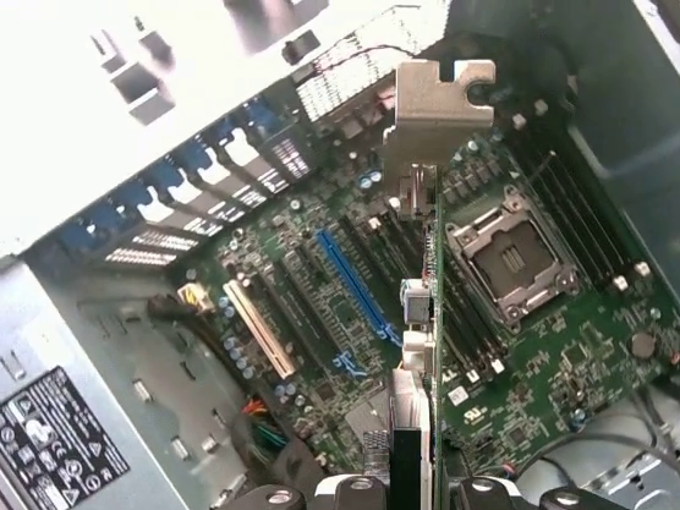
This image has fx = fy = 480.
Question: To place the green motherboard at 319,259 at the CPU socket, which direction across the image would it travel, left or right?
Answer: Right.

Question: I'm curious, is the CPU socket wider than 0.1 m? True or false?
Answer: False.

